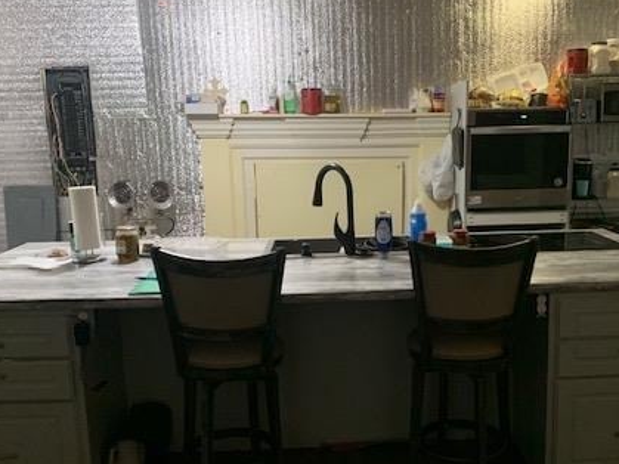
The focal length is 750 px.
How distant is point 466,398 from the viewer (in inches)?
115

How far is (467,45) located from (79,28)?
2557 mm

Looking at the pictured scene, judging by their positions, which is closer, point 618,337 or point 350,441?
point 618,337

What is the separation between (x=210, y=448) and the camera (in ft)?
8.37

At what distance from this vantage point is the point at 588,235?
10.7 ft

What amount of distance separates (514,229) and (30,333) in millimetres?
2992

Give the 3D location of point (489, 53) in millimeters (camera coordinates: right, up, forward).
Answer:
(1219, 1201, 5071)

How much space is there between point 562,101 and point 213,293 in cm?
302

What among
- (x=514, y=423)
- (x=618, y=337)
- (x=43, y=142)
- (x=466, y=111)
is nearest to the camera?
(x=618, y=337)

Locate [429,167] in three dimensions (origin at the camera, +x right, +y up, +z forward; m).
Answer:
(0.80, 0.43, 5.00)

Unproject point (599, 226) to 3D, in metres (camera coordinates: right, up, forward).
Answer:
(1.87, 0.04, 4.74)

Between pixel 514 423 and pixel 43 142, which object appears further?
pixel 43 142

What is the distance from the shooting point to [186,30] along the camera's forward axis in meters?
5.10

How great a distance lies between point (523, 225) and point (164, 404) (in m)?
2.56

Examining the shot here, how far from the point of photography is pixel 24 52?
5.16 m

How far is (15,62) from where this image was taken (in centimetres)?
517

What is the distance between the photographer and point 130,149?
17.1 feet

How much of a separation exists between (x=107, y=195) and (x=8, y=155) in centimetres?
71

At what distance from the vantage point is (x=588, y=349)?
247 centimetres

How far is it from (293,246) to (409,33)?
8.12 feet

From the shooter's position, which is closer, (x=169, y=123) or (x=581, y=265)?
(x=581, y=265)

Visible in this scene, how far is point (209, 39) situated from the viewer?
510 cm

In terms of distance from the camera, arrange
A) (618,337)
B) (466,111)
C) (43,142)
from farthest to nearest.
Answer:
(43,142), (466,111), (618,337)
